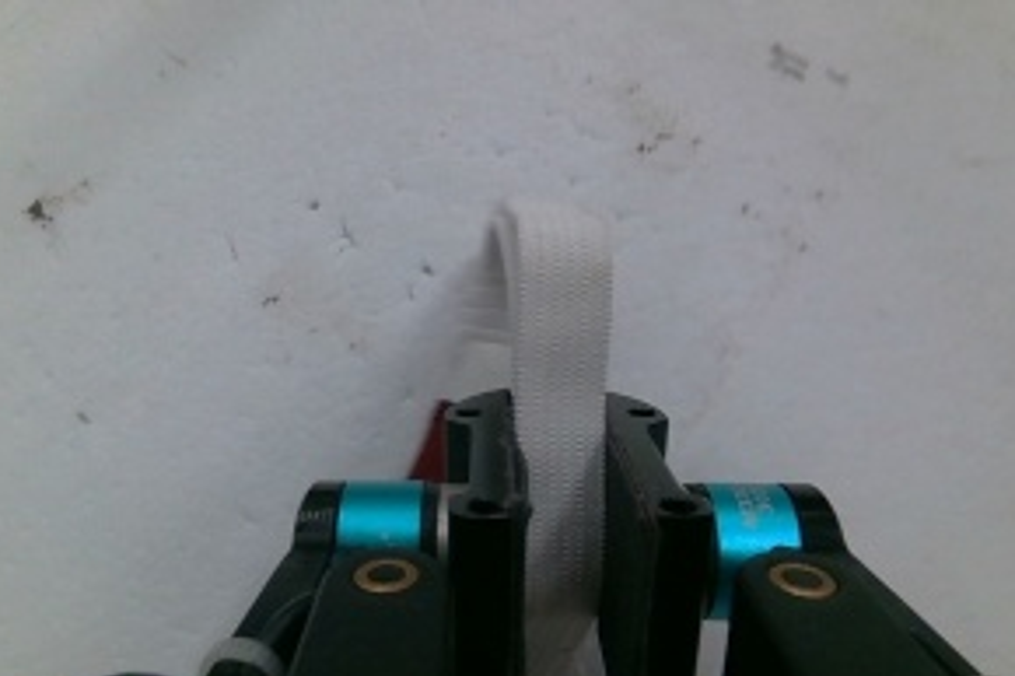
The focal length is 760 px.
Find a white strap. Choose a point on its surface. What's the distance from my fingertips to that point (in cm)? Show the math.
Where the fingertips would meet: pixel (541, 470), depth ≈ 11.4 cm
White strap: pixel (554, 236), depth ≈ 9.0 cm
Forward = object depth - fingertip depth = 9.0 - 11.4 = -2.4 cm
Right of the fingertips ≈ 0.0 cm
Down from the fingertips ≈ -2.9 cm
Distance = √(forward² + right² + down²) = √((-2.4)² + 0.0² + (-2.9)²) = 3.8 cm
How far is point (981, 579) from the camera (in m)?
0.115
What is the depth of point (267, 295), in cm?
13.6
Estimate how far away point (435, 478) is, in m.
0.114
